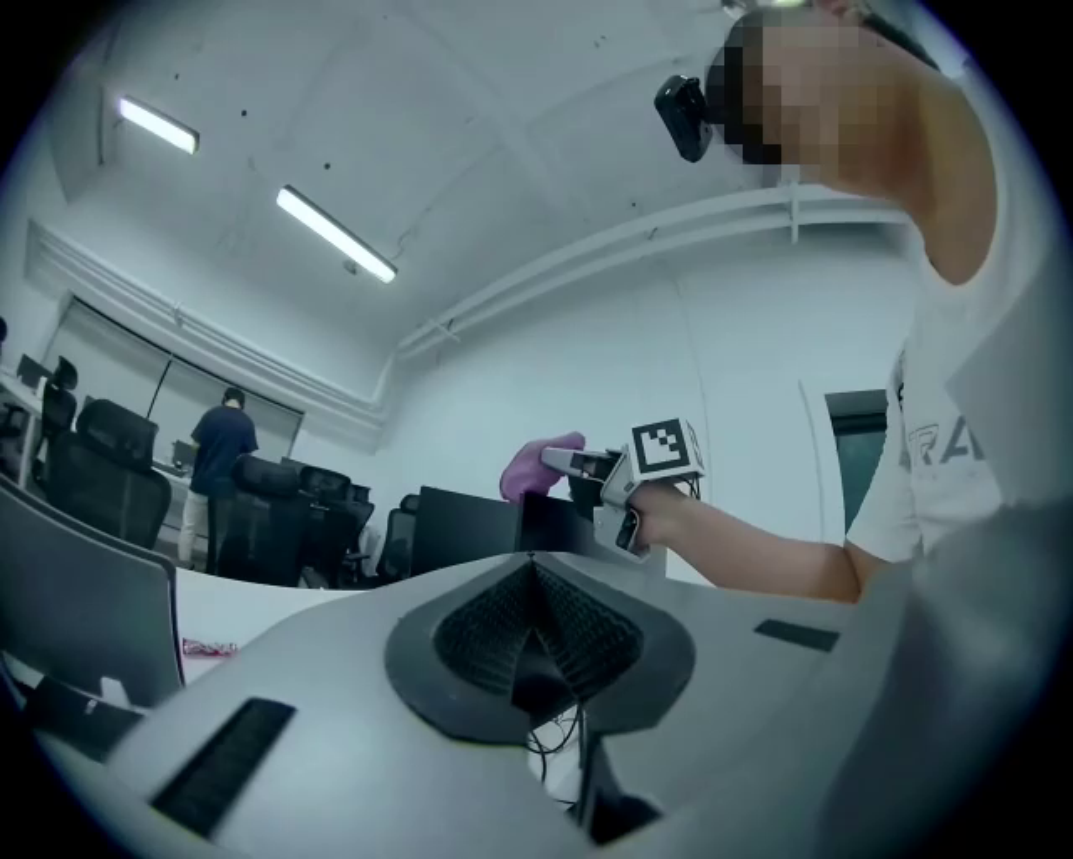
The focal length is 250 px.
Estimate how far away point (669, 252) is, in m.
1.627
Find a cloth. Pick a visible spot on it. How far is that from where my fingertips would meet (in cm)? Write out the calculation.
Where the fingertips would meet: at (548, 545), depth: about 11.0 cm
Cloth: at (528, 477), depth: about 35.1 cm
Ahead = object depth - fingertip depth = 35.1 - 11.0 = 24.1 cm
Right of the fingertips: about -1.1 cm
Down from the fingertips: about 1.5 cm
Distance = sqrt(ahead^2 + right^2 + down^2) = sqrt(24.1^2 + (-1.1)^2 + 1.5^2) = 24.2 cm
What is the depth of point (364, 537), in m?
2.336
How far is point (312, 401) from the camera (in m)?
2.483
